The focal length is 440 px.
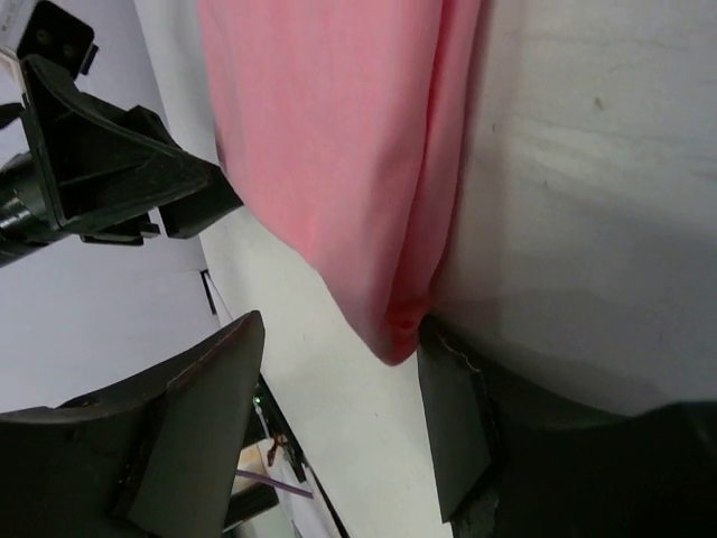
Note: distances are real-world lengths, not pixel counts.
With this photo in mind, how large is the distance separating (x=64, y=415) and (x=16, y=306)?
2.520ft

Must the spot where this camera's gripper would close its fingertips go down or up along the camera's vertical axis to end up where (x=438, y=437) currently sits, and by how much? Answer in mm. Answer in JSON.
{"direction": "down", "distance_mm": 25}

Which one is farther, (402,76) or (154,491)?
(402,76)

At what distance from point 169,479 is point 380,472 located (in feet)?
0.642

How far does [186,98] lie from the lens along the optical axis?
1.392 feet

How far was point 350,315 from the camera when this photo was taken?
0.457 ft

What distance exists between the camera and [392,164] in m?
0.103

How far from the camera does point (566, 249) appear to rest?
0.292 ft

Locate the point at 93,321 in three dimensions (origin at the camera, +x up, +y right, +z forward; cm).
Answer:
(-7.6, -44.7, 73.3)

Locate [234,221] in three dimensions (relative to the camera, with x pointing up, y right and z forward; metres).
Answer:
(0.049, -0.112, 0.396)

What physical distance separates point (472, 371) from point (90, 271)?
0.753 metres

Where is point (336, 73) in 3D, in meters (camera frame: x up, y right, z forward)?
(0.056, -0.006, 0.120)

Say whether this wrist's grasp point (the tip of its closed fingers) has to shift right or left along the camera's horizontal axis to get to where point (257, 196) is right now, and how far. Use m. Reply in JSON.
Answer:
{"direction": "left", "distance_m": 0.042}

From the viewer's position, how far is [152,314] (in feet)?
2.568

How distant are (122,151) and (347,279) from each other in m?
0.182

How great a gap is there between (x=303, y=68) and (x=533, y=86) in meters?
0.081

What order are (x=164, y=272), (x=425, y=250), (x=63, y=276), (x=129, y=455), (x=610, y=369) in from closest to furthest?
(x=129, y=455), (x=610, y=369), (x=425, y=250), (x=63, y=276), (x=164, y=272)

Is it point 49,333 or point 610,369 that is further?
point 49,333

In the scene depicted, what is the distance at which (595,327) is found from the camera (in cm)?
8.9

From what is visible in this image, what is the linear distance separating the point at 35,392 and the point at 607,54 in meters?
0.918

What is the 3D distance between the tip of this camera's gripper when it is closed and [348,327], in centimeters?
7.0

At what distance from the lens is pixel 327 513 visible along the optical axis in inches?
17.19

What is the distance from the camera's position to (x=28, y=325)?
681 millimetres

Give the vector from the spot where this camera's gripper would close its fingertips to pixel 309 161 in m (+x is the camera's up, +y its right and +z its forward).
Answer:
(0.057, -0.011, 0.008)

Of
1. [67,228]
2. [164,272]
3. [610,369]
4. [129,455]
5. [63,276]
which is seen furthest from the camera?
[164,272]

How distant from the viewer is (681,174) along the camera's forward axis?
6.6 centimetres
